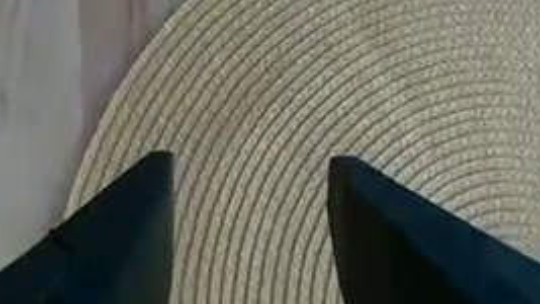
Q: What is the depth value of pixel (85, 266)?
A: 6.7 centimetres.
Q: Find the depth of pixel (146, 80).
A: 26.5 centimetres.
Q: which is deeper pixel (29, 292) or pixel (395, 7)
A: Pixel (395, 7).
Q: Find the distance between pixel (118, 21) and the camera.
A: 26.4 centimetres.
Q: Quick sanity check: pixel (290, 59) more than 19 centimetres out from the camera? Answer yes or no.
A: Yes.
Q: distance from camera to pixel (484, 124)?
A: 29.4 centimetres.
